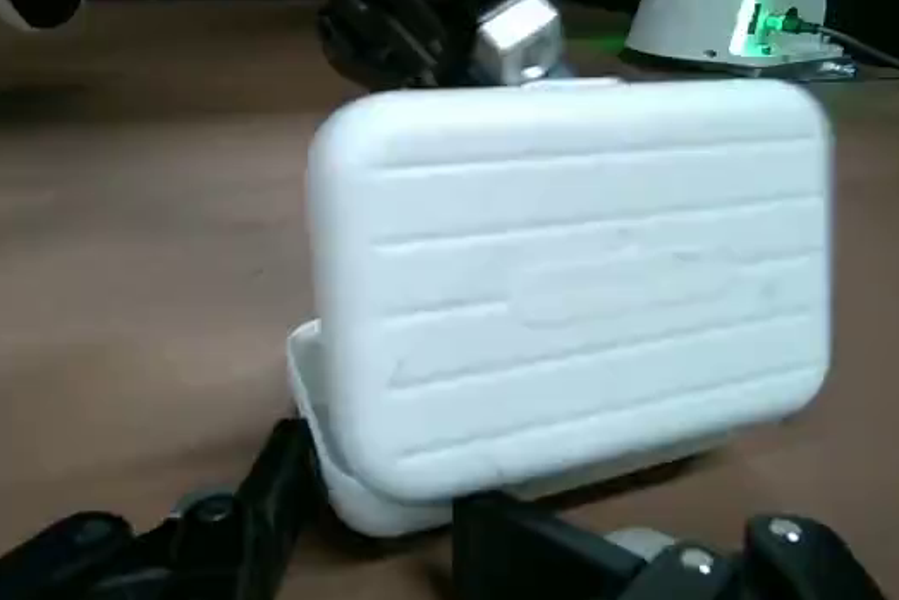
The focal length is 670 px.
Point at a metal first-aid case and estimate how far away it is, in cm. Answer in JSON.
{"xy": [571, 275], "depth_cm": 11.6}
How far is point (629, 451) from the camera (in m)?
0.125
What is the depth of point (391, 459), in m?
0.110
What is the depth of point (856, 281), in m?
0.264
